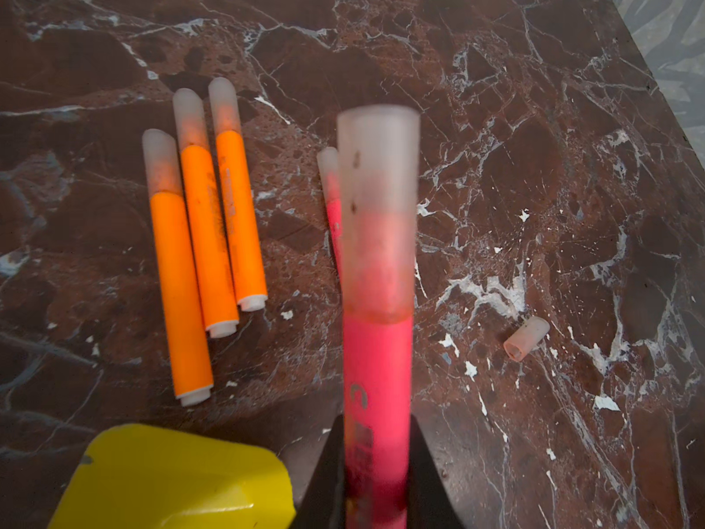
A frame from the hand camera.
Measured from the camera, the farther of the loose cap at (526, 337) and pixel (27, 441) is the loose cap at (526, 337).
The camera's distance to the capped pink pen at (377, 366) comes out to 63 mm.
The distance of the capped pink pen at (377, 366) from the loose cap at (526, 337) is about 187 mm.
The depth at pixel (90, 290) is 153 mm.
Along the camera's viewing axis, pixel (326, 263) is 189 mm out.
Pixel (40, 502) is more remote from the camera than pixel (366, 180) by 69 mm.
